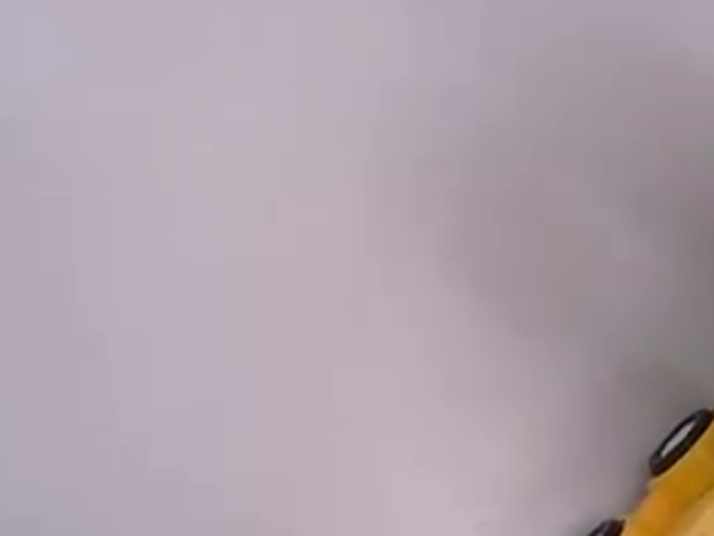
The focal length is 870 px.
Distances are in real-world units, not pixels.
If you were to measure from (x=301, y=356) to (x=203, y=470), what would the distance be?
0.047m

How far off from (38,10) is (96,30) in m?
0.023

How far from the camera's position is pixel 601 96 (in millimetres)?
330

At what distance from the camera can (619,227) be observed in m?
0.309

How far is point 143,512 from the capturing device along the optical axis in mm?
264

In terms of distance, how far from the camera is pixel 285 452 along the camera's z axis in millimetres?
273

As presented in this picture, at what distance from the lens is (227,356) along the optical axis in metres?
0.284

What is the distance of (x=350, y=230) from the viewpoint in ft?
0.996

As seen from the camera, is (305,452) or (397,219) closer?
(305,452)

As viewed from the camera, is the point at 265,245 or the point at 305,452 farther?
the point at 265,245

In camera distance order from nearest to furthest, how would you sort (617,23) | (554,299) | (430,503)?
1. (430,503)
2. (554,299)
3. (617,23)

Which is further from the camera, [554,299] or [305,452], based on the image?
[554,299]

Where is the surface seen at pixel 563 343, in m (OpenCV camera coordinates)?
(0.071, 0.026, 0.292)

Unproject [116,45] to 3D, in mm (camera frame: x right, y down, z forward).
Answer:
(-87, -81, 327)

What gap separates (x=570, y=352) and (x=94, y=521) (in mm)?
161

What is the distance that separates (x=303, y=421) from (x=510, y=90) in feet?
0.485

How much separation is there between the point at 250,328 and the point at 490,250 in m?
0.087

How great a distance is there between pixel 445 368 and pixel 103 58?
0.167 m

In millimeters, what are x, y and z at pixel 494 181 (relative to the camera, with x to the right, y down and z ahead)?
(50, -31, 314)

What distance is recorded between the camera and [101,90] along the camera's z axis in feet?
1.049

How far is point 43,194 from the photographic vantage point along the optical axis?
303 millimetres

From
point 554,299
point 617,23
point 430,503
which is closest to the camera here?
point 430,503

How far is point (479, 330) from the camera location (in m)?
0.292
